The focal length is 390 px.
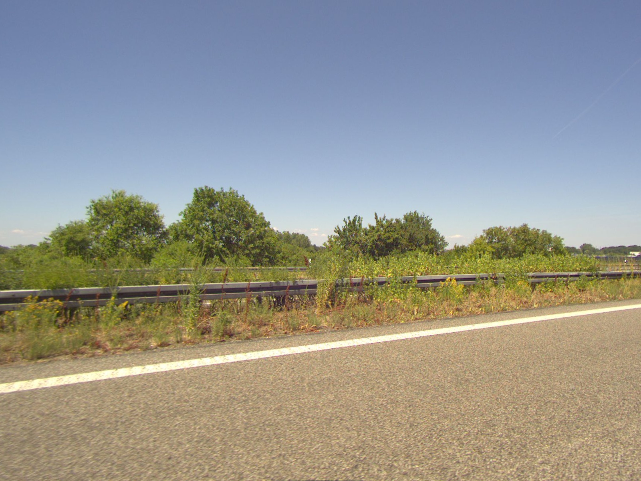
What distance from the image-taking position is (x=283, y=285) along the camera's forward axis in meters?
7.33

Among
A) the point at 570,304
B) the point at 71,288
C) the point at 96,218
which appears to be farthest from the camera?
the point at 96,218

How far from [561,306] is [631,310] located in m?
1.53

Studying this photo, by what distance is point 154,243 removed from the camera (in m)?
35.0

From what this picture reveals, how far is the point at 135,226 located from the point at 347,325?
98.6 feet

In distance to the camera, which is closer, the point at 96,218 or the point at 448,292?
the point at 448,292

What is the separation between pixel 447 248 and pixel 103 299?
50.3 meters

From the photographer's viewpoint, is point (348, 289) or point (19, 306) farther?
point (348, 289)

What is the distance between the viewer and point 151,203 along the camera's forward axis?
33.0m

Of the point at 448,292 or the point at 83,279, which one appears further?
the point at 448,292

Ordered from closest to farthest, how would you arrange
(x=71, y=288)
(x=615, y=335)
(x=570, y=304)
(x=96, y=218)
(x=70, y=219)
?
(x=71, y=288) < (x=615, y=335) < (x=570, y=304) < (x=70, y=219) < (x=96, y=218)

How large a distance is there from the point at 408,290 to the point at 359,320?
263 centimetres

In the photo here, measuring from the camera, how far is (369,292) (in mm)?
9577

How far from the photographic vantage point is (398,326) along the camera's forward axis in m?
7.10

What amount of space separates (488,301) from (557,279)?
5428mm

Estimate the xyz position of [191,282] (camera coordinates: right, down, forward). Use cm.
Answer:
(-238, 75, 732)

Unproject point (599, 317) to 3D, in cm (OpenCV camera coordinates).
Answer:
(606, 160, 848)

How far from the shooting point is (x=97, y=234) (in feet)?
107

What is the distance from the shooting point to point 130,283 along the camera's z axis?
687 centimetres

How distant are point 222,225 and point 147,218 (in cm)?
638

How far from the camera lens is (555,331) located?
7.04 meters

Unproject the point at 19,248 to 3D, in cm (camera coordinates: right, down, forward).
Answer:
(-2087, 56, 2759)

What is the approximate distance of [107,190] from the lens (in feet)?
114
